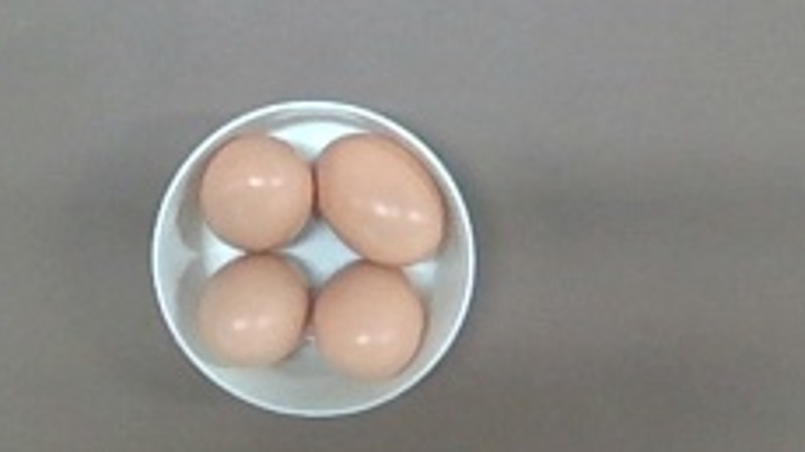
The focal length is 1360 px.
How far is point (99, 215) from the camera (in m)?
0.548
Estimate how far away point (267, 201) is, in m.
0.497
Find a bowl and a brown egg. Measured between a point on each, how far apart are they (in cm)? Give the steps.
Bowl: at (302, 387), depth ≈ 51.5 cm
Brown egg: at (379, 197), depth ≈ 50.0 cm
Offset in the image plane ≈ 7.8 cm
Depth offset = 51.5 - 50.0 = 1.5 cm
Distance = √(offset in the image plane² + depth offset²) = √(7.8² + 1.5²) = 7.9 cm
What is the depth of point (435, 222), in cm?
50.3
